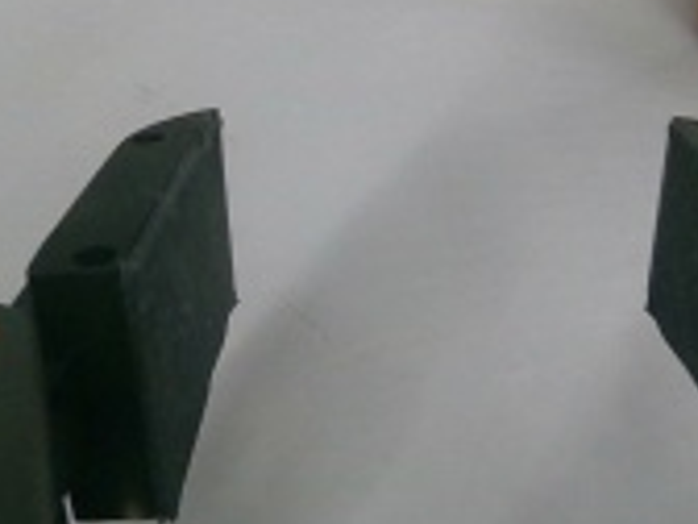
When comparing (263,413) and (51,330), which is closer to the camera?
(51,330)

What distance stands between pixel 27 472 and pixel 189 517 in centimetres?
6.6

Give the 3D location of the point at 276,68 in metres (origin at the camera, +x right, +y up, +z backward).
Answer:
(-0.013, 0.034, -0.157)

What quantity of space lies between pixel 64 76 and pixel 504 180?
76 millimetres

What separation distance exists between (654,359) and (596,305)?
0.039 feet

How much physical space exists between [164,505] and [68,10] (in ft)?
0.34

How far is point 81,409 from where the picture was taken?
0.265ft

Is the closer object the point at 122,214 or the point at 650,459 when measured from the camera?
the point at 122,214

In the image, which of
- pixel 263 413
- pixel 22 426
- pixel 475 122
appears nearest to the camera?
pixel 22 426

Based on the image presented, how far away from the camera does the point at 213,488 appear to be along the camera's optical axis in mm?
127

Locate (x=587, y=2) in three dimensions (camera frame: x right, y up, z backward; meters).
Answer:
(0.046, 0.050, -0.169)

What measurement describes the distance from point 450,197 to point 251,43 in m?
0.04

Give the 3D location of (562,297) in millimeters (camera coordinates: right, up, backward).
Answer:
(34, -5, -143)

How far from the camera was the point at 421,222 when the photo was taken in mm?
146

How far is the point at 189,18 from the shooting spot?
0.16 m

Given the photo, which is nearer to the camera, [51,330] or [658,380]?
[51,330]

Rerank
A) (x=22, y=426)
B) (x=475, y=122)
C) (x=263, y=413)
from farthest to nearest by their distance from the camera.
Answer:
(x=475, y=122) > (x=263, y=413) > (x=22, y=426)

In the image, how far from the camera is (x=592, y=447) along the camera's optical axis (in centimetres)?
13.3

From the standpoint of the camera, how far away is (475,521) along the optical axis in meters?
0.13

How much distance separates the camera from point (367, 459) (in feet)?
0.42

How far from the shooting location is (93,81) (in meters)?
0.15

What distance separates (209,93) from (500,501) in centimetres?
8.1

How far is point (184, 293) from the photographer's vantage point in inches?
3.62
